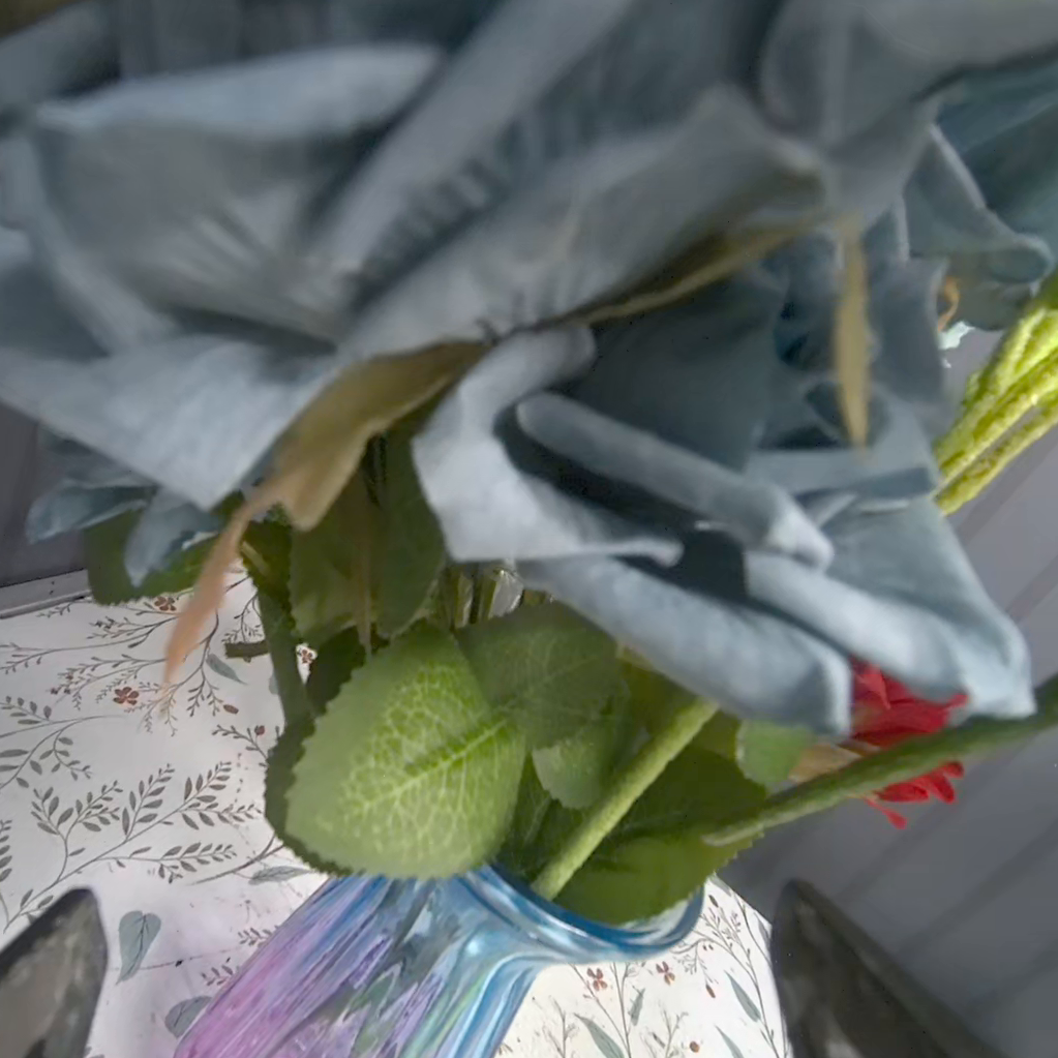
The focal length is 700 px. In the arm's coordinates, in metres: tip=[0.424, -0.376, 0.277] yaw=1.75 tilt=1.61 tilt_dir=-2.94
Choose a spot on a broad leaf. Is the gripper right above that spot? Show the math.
Broad leaf: at (409, 773)
Going straight down, the gripper lands at: (428, 928)
Gap right in the picture ≈ -0.005 m
Gap up in the picture ≈ 0.020 m
Picture right, in the arm's axes = (cos(yaw), sin(yaw)) = (cos(1.75), sin(1.75)) = (-0.178, 0.984)
Picture up, in the arm's axes = (-sin(yaw), cos(yaw)) = (-0.984, -0.178)
Move = gap right · picture right + gap up · picture up = -0.005 · (-0.178, 0.984) + 0.020 · (-0.984, -0.178) = (-0.019, -0.008) m
Goal = tip + move = (0.424, -0.376) + (-0.019, -0.008) = (0.405, -0.384) m
Distance to move = √((-0.019)² + (-0.008)²) = 0.021 m
Lined up (within 0.02 m)? 0.021 ≥ 0.02, so no
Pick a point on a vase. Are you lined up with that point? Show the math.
Vase: at (340, 1049)
Going straight down, the gripper lands at: (428, 928)
Gap right in the picture ≈ 0.035 m, ignoring height (the point only appears left of the landing spot because of the viewpoint)
Gap up in the picture ≈ 0.066 m, ignoring height (the point only appears below the landing spot because of the viewpoint)
Picture right, in the arm's axes = (cos(yaw), sin(yaw)) = (cos(1.75), sin(1.75)) = (-0.178, 0.984)
Picture up, in the arm's axes = (-sin(yaw), cos(yaw)) = (-0.984, -0.178)
Move = gap right · picture right + gap up · picture up = 0.035 · (-0.178, 0.984) + 0.066 · (-0.984, -0.178) = (-0.071, 0.023) m
Goal = tip + move = (0.424, -0.376) + (-0.071, 0.023) = (0.353, -0.353) m
Distance to move = √((-0.071)² + 0.023²) = 0.075 m
Lined up (within 0.02 m)? 0.075 ≥ 0.02, so no
